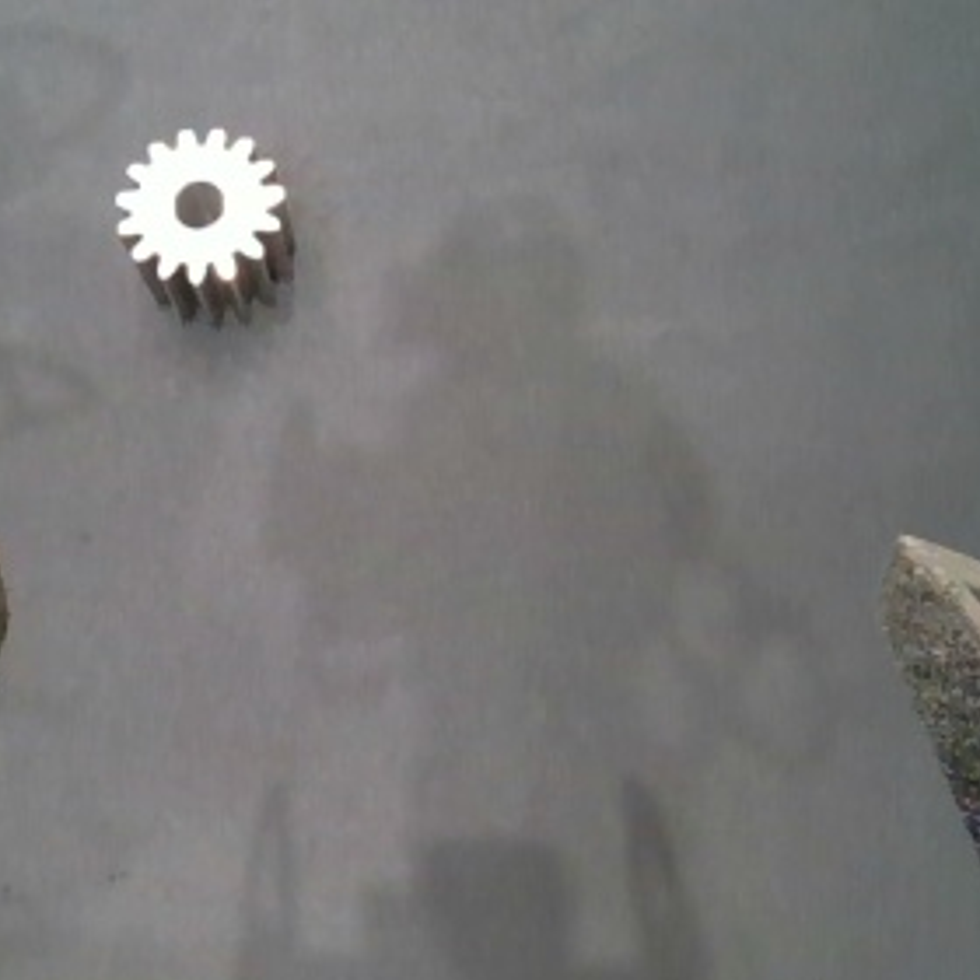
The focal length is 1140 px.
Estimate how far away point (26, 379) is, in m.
0.36
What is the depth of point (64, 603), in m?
0.35
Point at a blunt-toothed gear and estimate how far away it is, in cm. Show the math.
Pixel: (201, 208)
Edge pixels: (191, 130), (219, 324)
Size in the image = √((219 − 191)² + (324 − 130)²) = 196 px
Real size ≈ 5.6 cm
Distance = focal length × real size / size in the image = 1140 × 5.6 / 196 = 32.6 cm
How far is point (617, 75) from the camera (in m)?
0.36
